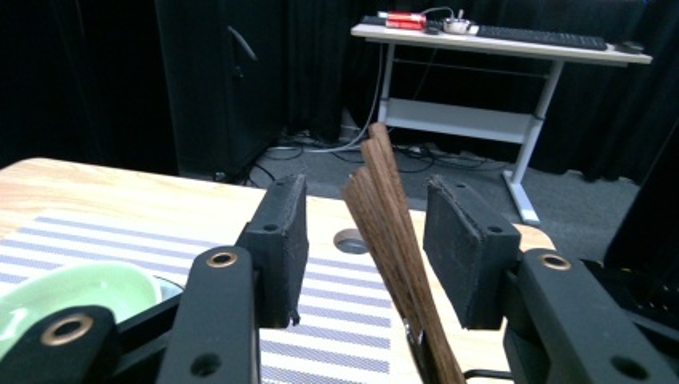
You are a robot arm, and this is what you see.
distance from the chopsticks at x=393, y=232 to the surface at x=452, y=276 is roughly 0.027 meters
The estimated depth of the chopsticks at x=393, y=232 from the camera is 0.112 meters.
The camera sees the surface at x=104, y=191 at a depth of 0.493 meters.
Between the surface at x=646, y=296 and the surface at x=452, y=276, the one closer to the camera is the surface at x=452, y=276.
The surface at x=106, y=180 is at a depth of 0.521 meters.
